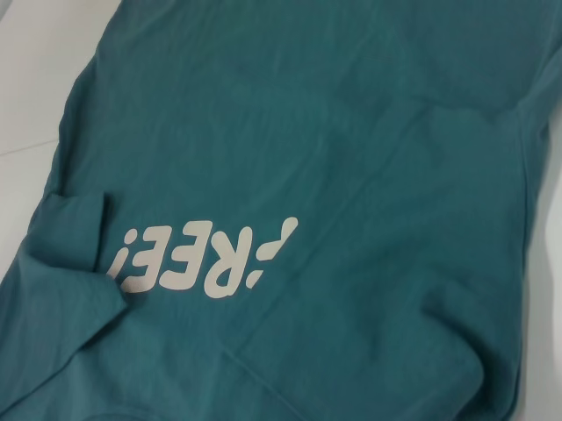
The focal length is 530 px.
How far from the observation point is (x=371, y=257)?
0.296m

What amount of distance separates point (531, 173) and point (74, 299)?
32.9 centimetres

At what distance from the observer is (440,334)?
0.817 feet

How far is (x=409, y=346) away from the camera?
10.04 inches

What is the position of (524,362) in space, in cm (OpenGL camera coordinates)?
(10.5, -6.6, -23.7)

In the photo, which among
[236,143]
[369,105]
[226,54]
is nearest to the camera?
[369,105]

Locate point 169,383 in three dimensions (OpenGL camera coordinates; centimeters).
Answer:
(-7.2, -10.6, -33.2)

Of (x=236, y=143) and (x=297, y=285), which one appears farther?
(x=236, y=143)

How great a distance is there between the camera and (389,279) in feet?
0.926

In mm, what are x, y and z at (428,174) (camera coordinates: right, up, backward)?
(81, 22, -304)

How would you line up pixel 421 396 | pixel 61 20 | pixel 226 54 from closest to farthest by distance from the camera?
pixel 421 396, pixel 226 54, pixel 61 20

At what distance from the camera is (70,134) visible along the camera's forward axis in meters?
0.562

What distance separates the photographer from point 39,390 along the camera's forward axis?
39.7 centimetres

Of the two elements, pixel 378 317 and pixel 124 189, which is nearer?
pixel 378 317

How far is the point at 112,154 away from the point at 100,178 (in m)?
0.027

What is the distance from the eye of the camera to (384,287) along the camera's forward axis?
28.1 cm

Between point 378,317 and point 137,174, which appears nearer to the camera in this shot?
point 378,317

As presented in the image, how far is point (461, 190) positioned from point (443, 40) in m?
0.124

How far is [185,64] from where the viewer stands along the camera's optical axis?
1.724 feet

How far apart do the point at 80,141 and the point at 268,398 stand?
381mm

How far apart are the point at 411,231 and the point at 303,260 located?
2.68 inches

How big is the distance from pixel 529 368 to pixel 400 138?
0.504ft

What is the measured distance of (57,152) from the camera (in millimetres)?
543
